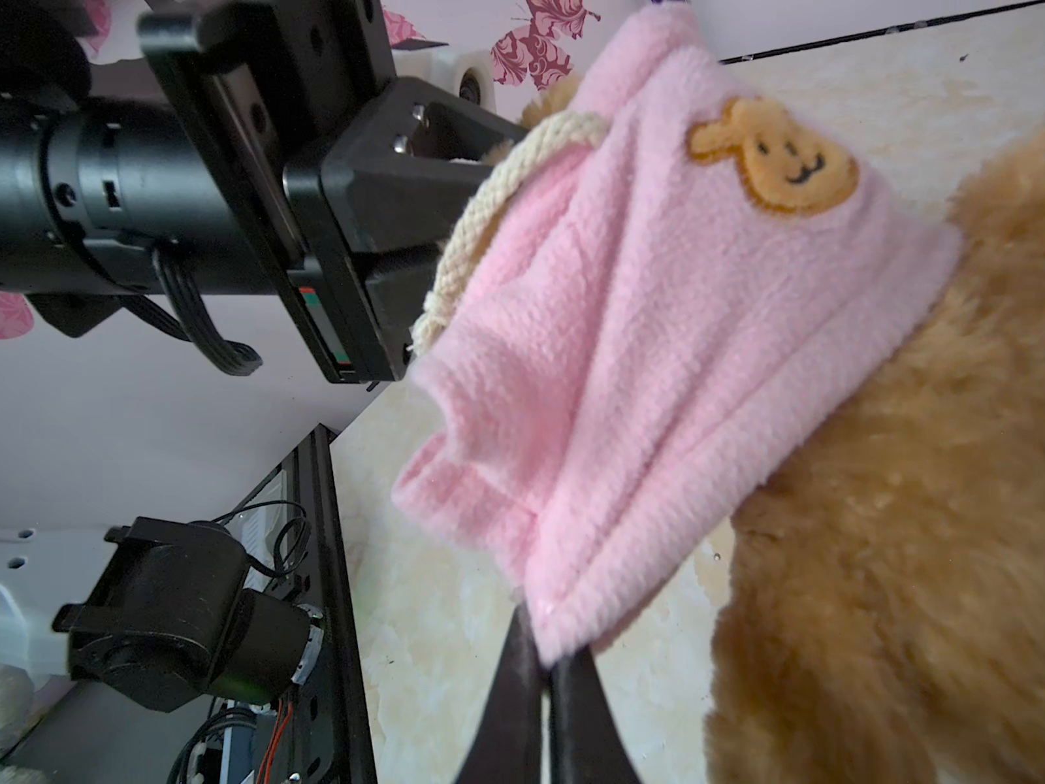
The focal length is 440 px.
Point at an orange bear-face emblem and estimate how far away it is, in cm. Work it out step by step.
Position in the image: (777, 163)
Opposite edges: (717, 118), (839, 204)
Size in pixels = sqrt((839 - 717)^2 + (204 - 118)^2) = 149 px
Actual size ≈ 2.7 cm
Depth = focal length * actual size / size in pixels = 440 * 2.7 / 149 = 8.0 cm
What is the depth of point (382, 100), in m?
0.13
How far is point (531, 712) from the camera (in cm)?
6.4
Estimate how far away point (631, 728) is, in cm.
20.9
